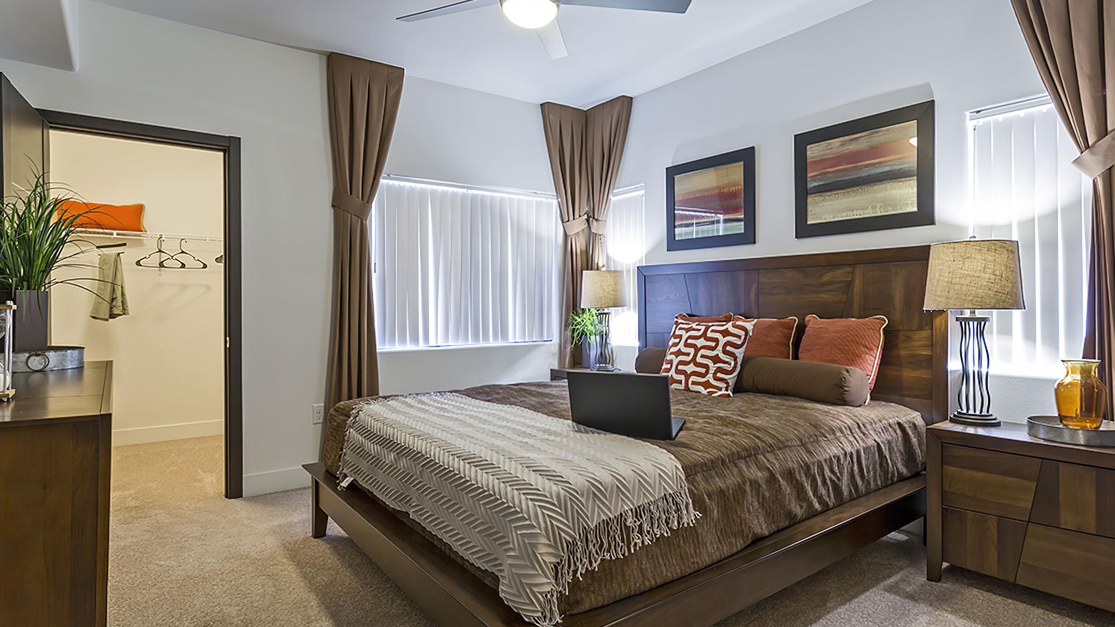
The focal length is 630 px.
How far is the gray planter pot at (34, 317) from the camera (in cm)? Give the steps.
Opposite edges: (31, 289), (31, 351)
Real size ≈ 24.1 cm
Size in the image = 351 − 289 = 62 px
Depth = focal length × real size ÷ size in the image = 630 × 24.1 ÷ 62 = 244.9 cm
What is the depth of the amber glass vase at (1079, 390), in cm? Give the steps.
Opposite edges: (1081, 358), (1080, 428)
Real size ≈ 25.9 cm
Size in the image = √((1081 − 1080)² + (428 − 358)²) = 70 px
Depth = focal length × real size ÷ size in the image = 630 × 25.9 ÷ 70 = 233.1 cm
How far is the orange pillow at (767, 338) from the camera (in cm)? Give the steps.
Opposite edges: (748, 339), (794, 339)
Real size ≈ 25.7 cm
Size in the image = 794 − 748 = 46 px
Depth = focal length × real size ÷ size in the image = 630 × 25.7 ÷ 46 = 352.0 cm
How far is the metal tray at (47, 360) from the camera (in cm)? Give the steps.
Opposite edges: (12, 360), (83, 356)
Real size ≈ 27.4 cm
Size in the image = √((83 − 12)² + (360 − 356)²) = 71 px
Depth = focal length × real size ÷ size in the image = 630 × 27.4 ÷ 71 = 243.1 cm
